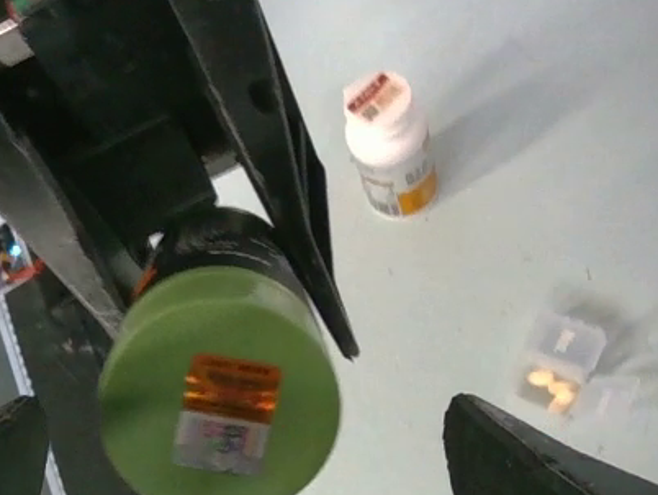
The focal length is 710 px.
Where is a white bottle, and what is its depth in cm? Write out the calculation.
Pixel: (388, 130)
Edges: (354, 159), (428, 131)
Span in the image = √((428 - 354)² + (159 - 131)²) = 79 px
Actual span ≈ 4.6 cm
Distance = focal length · actual span / span in the image = 710 · 4.6 / 79 = 41.3 cm
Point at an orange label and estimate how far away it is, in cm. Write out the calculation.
Pixel: (229, 386)
Edges: (185, 380), (277, 397)
Span in the image = √((277 - 185)² + (397 - 380)²) = 94 px
Actual span ≈ 1.8 cm
Distance = focal length · actual span / span in the image = 710 · 1.8 / 94 = 13.6 cm
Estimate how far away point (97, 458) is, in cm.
50.4
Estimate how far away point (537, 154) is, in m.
0.473
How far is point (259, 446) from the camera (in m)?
0.142
